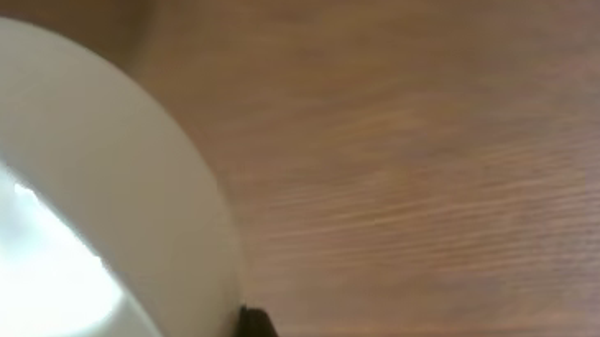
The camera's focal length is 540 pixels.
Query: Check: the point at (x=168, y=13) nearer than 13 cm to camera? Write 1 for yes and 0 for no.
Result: 0
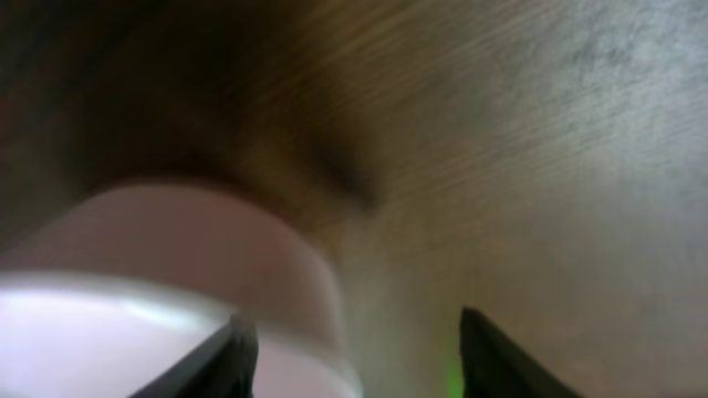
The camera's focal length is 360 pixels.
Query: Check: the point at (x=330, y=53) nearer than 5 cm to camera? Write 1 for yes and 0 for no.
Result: 0
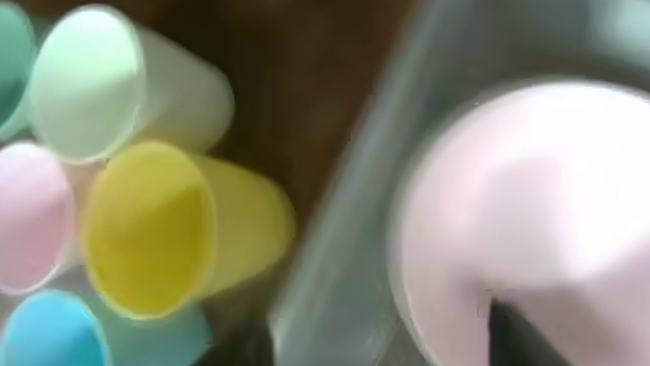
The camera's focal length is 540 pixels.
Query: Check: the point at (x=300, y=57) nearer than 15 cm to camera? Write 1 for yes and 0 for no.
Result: 0
